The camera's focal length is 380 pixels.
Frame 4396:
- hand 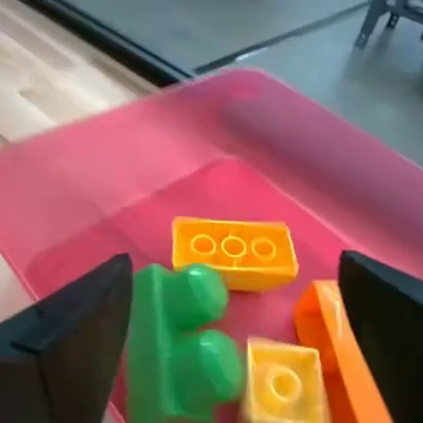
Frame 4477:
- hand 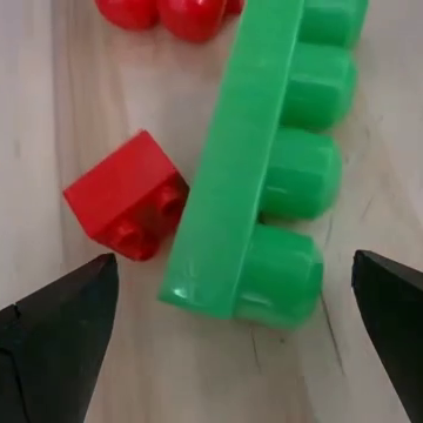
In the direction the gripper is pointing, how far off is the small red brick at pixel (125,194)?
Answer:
About 0.9 cm.
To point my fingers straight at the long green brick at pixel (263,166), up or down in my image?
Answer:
The gripper should go up.
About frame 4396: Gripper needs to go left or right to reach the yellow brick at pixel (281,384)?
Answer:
Going by the photo, right.
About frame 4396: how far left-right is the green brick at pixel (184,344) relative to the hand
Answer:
Looks like 2.0 cm left.
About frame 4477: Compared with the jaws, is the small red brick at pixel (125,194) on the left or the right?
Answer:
It's left for the small red brick at pixel (125,194).
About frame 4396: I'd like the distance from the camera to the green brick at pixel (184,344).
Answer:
Depth: 14.9 cm.
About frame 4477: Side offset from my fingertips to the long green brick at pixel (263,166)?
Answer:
Approximately 0.4 cm right.
